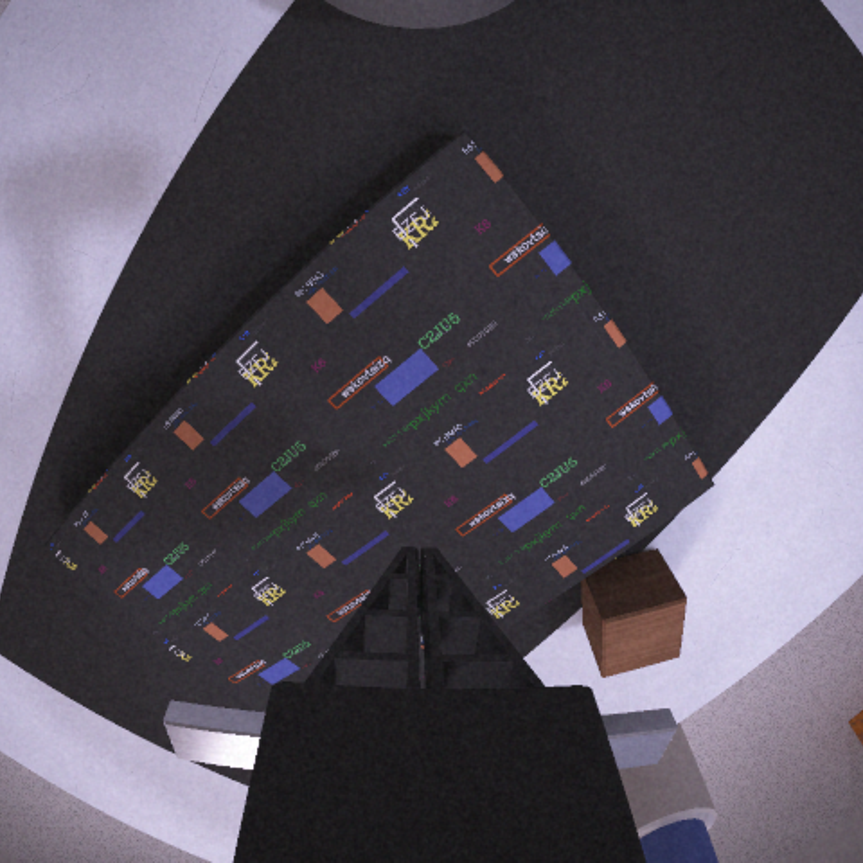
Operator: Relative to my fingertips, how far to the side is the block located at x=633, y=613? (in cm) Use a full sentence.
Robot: The off-center distance of the block located at x=633, y=613 from the gripper centerline is 9.2 cm to the right.
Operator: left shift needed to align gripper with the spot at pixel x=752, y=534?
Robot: No
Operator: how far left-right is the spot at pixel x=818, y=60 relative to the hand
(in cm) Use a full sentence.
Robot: The side-to-side move that centers the gripper on the spot at pixel x=818, y=60 is 16.7 cm to the right.
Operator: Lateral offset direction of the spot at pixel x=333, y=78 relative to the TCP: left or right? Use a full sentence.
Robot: Compared with the jaws, the spot at pixel x=333, y=78 is off to the left.
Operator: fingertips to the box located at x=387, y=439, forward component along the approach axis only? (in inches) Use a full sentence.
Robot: Along the gripper's pointing direction, the box located at x=387, y=439 lies ahead of the fingertips by 2.5 in.
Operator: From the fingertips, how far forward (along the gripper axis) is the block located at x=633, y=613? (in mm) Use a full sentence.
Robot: The forward distance from the fingertips along the tool axis to the block located at x=633, y=613 is 51 mm.
